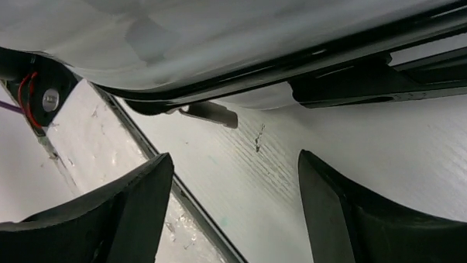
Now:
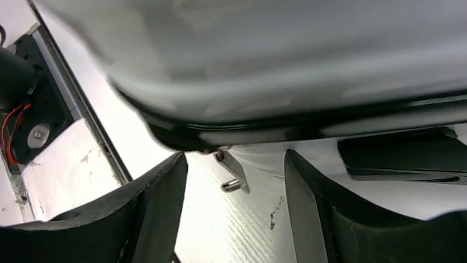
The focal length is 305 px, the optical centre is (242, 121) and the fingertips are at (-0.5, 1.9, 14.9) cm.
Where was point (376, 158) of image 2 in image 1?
[322, 89]
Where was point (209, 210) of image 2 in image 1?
[204, 143]
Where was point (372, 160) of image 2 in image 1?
[318, 91]
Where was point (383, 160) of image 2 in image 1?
[326, 91]
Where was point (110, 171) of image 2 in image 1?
[118, 122]
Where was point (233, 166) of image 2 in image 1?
[216, 109]
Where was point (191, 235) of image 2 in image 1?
[192, 165]
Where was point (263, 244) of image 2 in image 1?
[251, 165]
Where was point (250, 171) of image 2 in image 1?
[233, 108]
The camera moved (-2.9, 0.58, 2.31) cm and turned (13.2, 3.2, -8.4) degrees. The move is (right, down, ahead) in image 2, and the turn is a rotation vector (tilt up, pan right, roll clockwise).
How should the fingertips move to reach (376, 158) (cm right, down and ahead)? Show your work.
Same point in image 1: (322, 89)
Lens distortion: small
Without the rotation = (322, 89) rotated by (-13.2, -3.2, 8.4) degrees = (303, 170)
Shift in x = 303 - 376 = -73 px
Pixels from centre = 303 - 242 = 61 px
Depth = (focal length · move right - pixels from centre · move ahead) / shift = (305 · (-2.9) - 61 · 2.31) / (-73) = (-884.5 - 140.91) / (-73) = -1025.41 / (-73) = 14.0 cm
Right of the camera = (x - centre x) · depth / focal length = (376 - 242) · 14.0 / 305 = 6.2 cm
Down from the camera = (y - centre y) · depth / focal length = (158 - 121) · 14.0 / 305 = 1.7 cm
From the fingertips = (right, down, depth) - fingertips = (6.2, 1.7, 14.0) - (-0.5, 1.9, 14.9) = (6.7, -0.2, -0.9) cm
Between the fingers? no
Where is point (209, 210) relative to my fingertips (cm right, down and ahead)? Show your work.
Same point in image 1: (204, 143)
Lens distortion: small
Without the rotation = (204, 143) rotated by (-13.2, -3.2, 8.4) degrees = (176, 209)
Shift in x = 176 - 209 = -33 px
Pixels from centre = 176 - 242 = -66 px
Depth = (focal length · move right - pixels from centre · move ahead) / shift = (305 · (-2.9) - (-66) · 2.31) / (-33) = (-884.5 - (-152.46)) / (-33) = -732.04 / (-33) = 22.2 cm
Right of the camera = (x - centre x) · depth / focal length = (209 - 242) · 22.2 / 305 = -2.4 cm
Down from the camera = (y - centre y) · depth / focal length = (210 - 121) · 22.2 / 305 = 6.5 cm
From the fingertips = (right, down, depth) - fingertips = (-2.4, 6.5, 22.2) - (-0.5, 1.9, 14.9) = (-1.9, 4.6, 7.3) cm
Between the fingers? no
